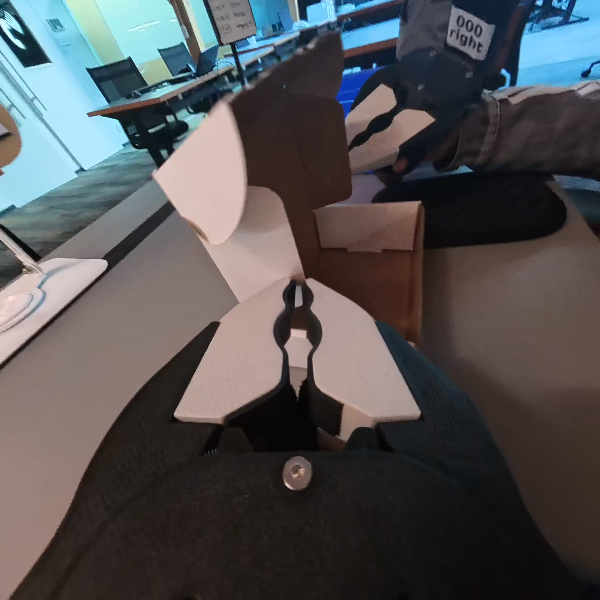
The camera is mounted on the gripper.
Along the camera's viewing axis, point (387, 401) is seven centimetres out.
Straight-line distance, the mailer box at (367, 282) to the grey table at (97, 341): twenty-nine centimetres.
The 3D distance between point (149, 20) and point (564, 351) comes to six hundred fifty-two centimetres.
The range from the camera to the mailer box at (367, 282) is twenty-five centimetres.
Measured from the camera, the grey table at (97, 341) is twenty-seven centimetres away.
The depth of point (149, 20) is four hundred six centimetres.
